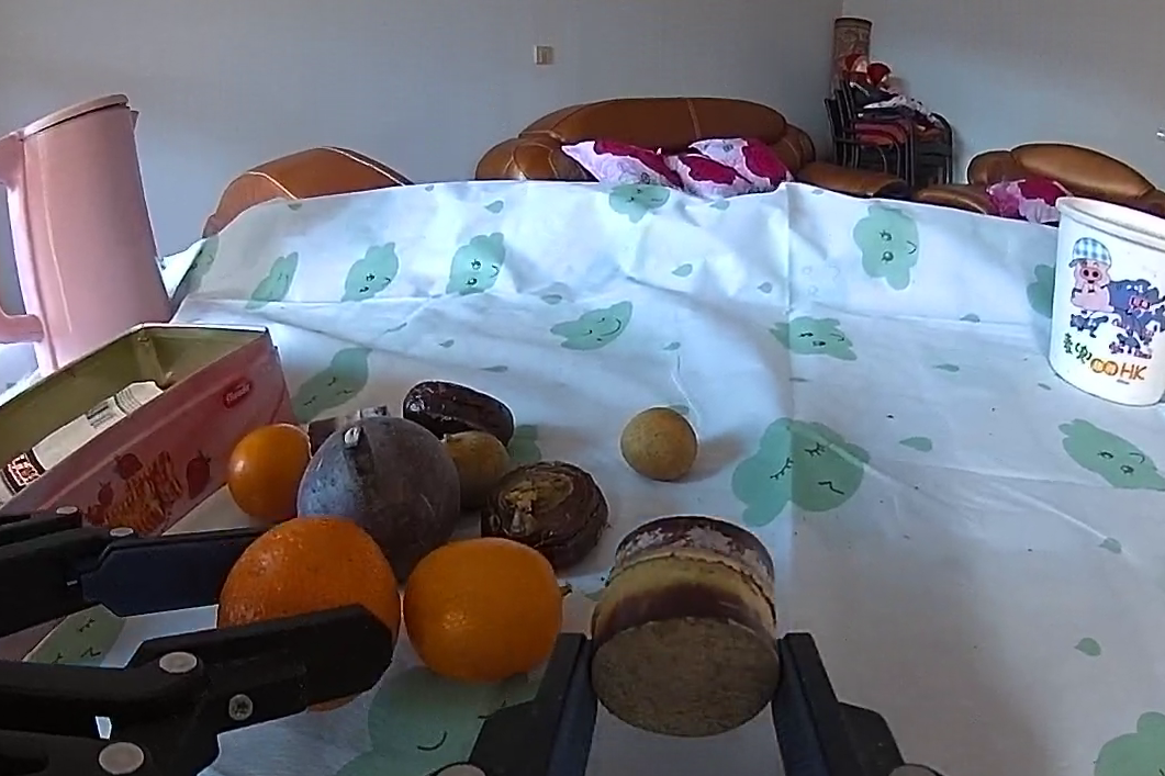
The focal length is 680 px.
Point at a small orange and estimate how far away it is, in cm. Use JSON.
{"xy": [479, 603], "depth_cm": 14.9}
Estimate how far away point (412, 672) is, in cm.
16.3
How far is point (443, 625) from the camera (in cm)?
14.7
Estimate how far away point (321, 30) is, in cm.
184.4
